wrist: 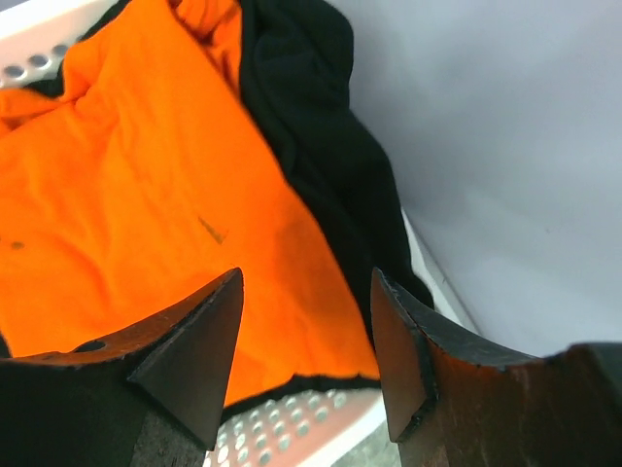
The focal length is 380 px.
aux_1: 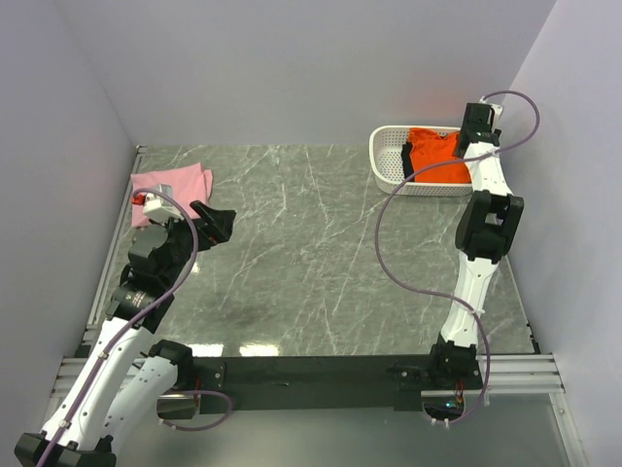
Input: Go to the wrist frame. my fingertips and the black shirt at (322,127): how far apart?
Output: Approximately 6.1 centimeters.
